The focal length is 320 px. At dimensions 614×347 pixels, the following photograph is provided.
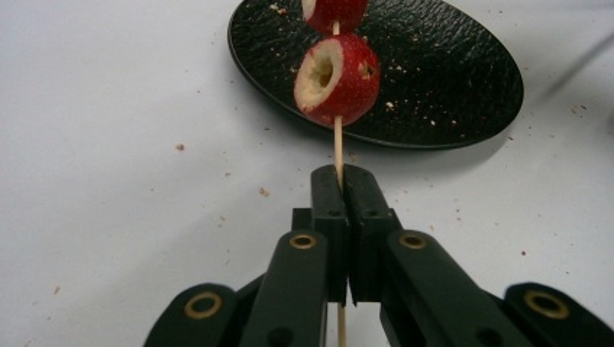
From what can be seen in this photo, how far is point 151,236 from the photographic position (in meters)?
0.141

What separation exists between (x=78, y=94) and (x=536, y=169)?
287 millimetres

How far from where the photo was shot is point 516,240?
164mm

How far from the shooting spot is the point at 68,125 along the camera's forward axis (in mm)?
174

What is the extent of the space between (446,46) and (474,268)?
0.600ft

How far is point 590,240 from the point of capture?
0.556ft

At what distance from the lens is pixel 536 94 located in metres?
0.250

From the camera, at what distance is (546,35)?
31.7cm

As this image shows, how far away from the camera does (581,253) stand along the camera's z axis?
164mm

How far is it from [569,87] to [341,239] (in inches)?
11.66

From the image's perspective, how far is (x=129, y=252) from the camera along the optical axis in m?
0.136

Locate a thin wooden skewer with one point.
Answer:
[336,148]

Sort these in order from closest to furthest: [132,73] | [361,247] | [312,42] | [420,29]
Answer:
[361,247], [132,73], [312,42], [420,29]

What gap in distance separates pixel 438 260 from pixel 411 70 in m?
0.201

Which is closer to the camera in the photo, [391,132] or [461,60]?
[391,132]

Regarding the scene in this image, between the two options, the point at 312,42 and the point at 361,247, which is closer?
the point at 361,247

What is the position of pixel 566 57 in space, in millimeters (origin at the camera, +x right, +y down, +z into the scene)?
(245, -111, 295)

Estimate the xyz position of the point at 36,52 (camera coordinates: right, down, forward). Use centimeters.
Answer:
(-17.9, -8.0, 20.6)
